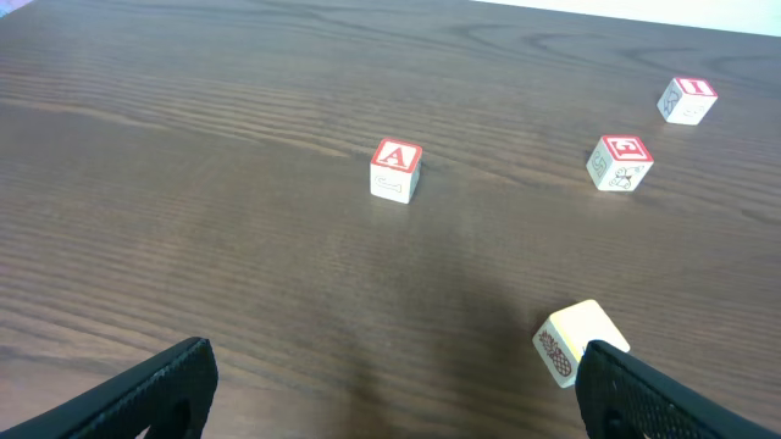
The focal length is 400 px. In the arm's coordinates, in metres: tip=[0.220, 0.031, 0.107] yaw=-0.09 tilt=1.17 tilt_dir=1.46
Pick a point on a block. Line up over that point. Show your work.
Block: pixel (576, 324)
Where the gripper would land: below the image
Offset right in the image ≈ 0.097 m
Offset up in the image ≈ 0.053 m
Image right, in the arm's axes = (cos(yaw), sin(yaw)) = (cos(-0.09), sin(-0.09)) = (0.996, -0.090)
Image up, in the arm's axes = (-sin(yaw), cos(yaw)) = (0.090, 0.996)
Move = offset right × image right + offset up × image up = 0.097 × (0.996, -0.090) + 0.053 × (0.090, 0.996) = (0.101, 0.044) m
Target = tip + move = (0.220, 0.031) + (0.101, 0.044) = (0.321, 0.075) m
Length of the move = √(0.101² + 0.044²) = 0.110 m
Already lined up (within 0.02 m)? 0.110 ≥ 0.02, so no
